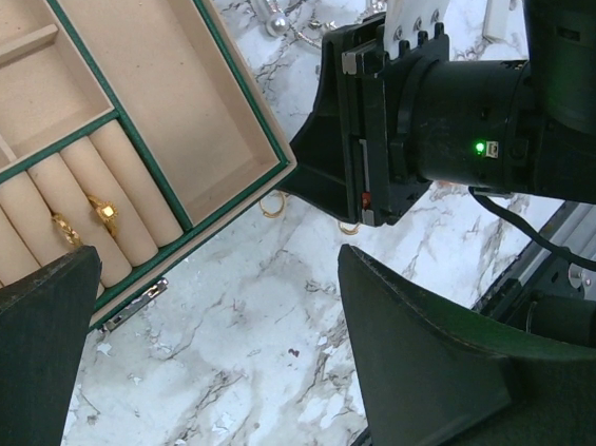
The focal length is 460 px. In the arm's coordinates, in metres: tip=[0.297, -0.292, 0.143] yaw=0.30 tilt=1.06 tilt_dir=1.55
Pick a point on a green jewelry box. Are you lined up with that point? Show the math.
Green jewelry box: at (22, 88)
Spot straight below the gripper: (146, 253)
Offset right in the picture: about -0.054 m
Offset up in the picture: about 0.072 m
Picture right, in the arm's axes = (cos(yaw), sin(yaw)) = (cos(0.30), sin(0.30)) = (0.955, 0.296)
Picture up, in the arm's axes = (-sin(yaw), cos(yaw)) = (-0.296, 0.955)
Move = offset right * picture right + offset up * picture up = -0.054 * (0.955, 0.296) + 0.072 * (-0.296, 0.955) = (-0.073, 0.053) m
New position = tip + move = (0.297, -0.292) + (-0.073, 0.053) = (0.224, -0.239) m
Distance to move = sqrt((-0.073)^2 + 0.053^2) = 0.090 m
Lined up (within 0.02 m)? 0.090 >= 0.02, so no
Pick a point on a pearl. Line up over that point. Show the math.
Pearl: at (276, 24)
Spot straight below the gripper: (146, 253)
Offset right in the picture: about 0.102 m
Offset up in the picture: about 0.153 m
Picture right, in the arm's axes = (cos(yaw), sin(yaw)) = (cos(0.30), sin(0.30)) = (0.955, 0.296)
Picture up, in the arm's axes = (-sin(yaw), cos(yaw)) = (-0.296, 0.955)
Move = offset right * picture right + offset up * picture up = 0.102 * (0.955, 0.296) + 0.153 * (-0.296, 0.955) = (0.052, 0.176) m
New position = tip + move = (0.297, -0.292) + (0.052, 0.176) = (0.349, -0.116) m
Distance to move = sqrt(0.052^2 + 0.176^2) = 0.184 m
Lined up to begin with (within 0.02 m)? 0.184 >= 0.02, so no
